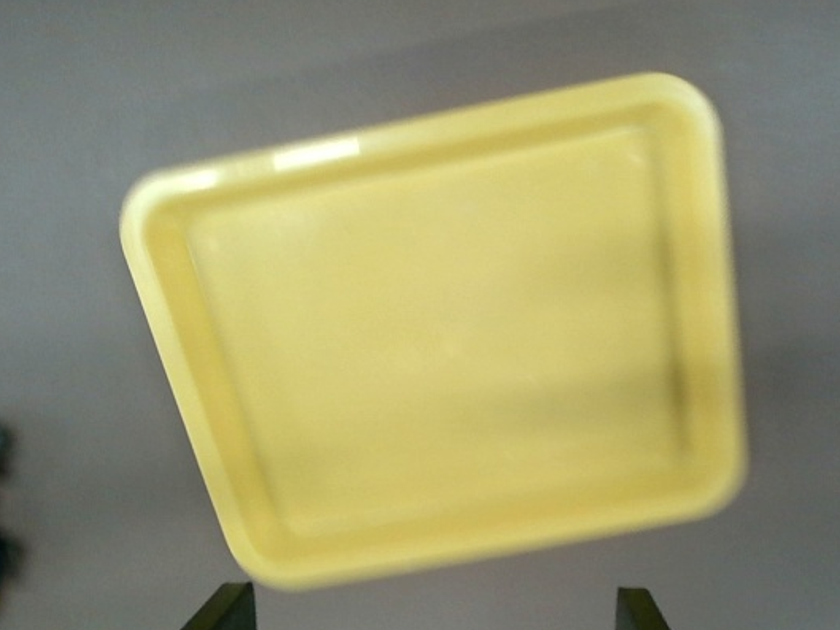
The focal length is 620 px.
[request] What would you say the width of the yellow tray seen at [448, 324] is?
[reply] 34 centimetres.
